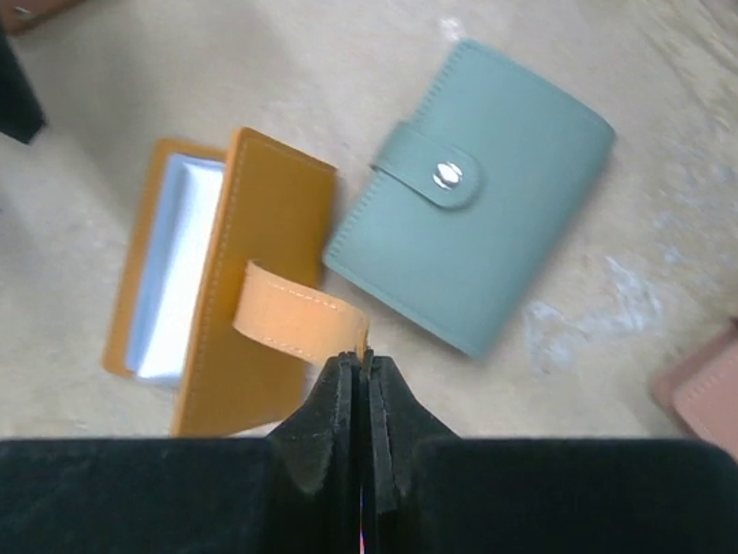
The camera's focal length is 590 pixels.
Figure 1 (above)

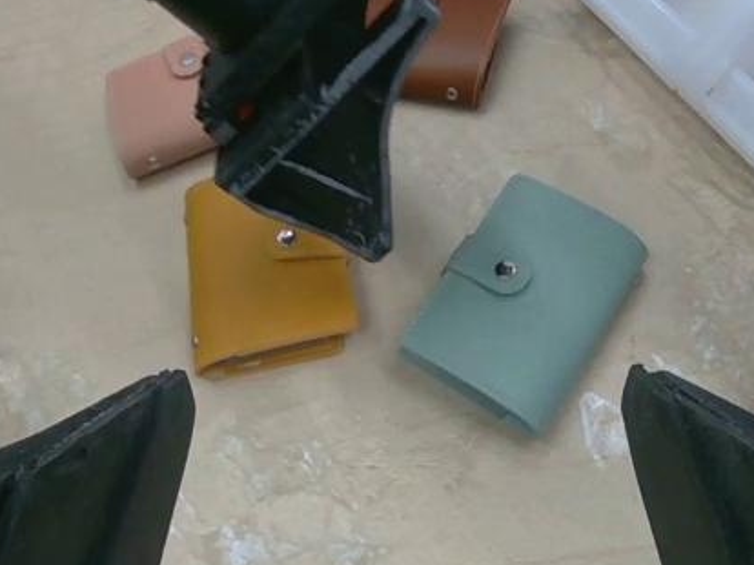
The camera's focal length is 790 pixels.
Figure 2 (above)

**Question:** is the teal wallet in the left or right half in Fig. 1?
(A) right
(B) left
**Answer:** A

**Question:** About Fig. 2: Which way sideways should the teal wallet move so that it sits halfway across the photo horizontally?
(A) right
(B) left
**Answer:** B

